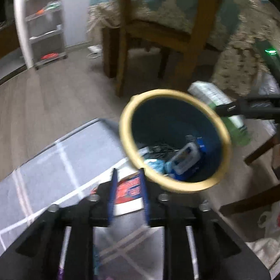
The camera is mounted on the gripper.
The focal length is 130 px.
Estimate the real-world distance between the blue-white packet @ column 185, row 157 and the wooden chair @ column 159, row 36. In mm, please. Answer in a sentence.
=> They're about 389mm apart.
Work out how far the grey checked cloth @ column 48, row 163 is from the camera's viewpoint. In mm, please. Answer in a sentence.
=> It's 214mm away.
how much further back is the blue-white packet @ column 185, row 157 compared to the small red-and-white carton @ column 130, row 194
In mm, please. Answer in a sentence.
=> It's 172mm farther away.
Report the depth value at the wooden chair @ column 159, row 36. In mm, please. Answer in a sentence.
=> The camera is 326mm from the wooden chair @ column 159, row 36.
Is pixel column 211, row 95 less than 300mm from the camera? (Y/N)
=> Y
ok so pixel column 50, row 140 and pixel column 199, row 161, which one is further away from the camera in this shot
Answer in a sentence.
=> It would be pixel column 50, row 140.
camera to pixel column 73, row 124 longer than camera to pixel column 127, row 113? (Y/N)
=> Y
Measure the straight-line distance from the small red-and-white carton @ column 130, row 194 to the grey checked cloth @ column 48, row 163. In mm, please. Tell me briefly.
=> About 170mm, straight-line.
